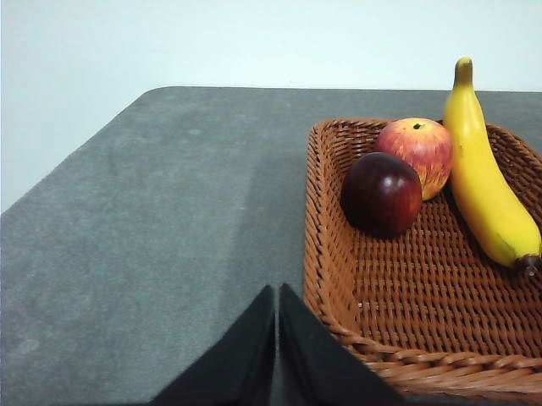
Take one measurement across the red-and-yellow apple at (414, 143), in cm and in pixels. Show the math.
Physical span: about 6.9 cm
Edge pixels: (394, 121), (447, 178)
Span in pixels = sqrt((447 - 394)^2 + (178 - 121)^2) = 78 px
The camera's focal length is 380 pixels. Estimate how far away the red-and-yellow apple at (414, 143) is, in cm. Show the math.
Distance = focal length * physical span / span in pixels = 380 * 6.9 / 78 = 33.6 cm
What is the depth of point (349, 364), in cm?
7.7
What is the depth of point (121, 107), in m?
0.73
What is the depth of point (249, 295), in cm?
27.4
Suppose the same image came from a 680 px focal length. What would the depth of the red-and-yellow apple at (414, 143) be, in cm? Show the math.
Distance = focal length * physical span / span in pixels = 680 * 6.9 / 78 = 60.2 cm
